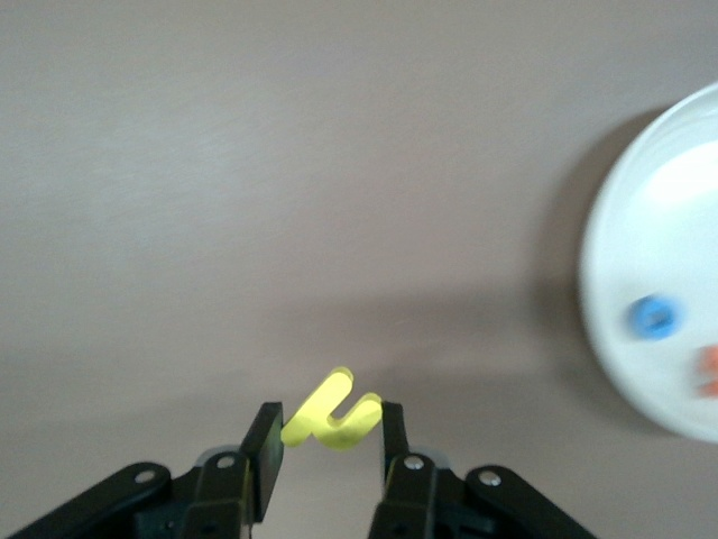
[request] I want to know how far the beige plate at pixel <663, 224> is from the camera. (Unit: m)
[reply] It's about 0.244 m away.
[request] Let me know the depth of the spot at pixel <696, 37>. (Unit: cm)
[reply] I'd estimate 24.4 cm.
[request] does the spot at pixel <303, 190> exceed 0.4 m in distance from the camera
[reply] No
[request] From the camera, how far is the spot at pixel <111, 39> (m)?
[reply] I'd estimate 0.229 m.
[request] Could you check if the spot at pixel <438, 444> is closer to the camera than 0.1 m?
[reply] No
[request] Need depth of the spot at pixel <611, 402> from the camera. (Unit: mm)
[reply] 258 mm or so.
